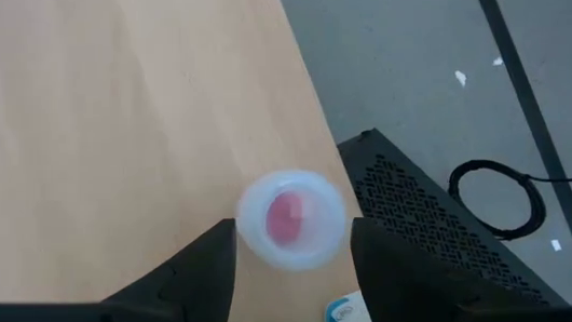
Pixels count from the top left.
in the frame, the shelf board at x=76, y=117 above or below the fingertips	Above
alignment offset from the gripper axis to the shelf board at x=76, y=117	Left by 0.10m / up by 0.02m
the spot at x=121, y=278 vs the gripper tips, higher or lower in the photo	Lower
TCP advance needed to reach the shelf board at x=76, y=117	0.06m
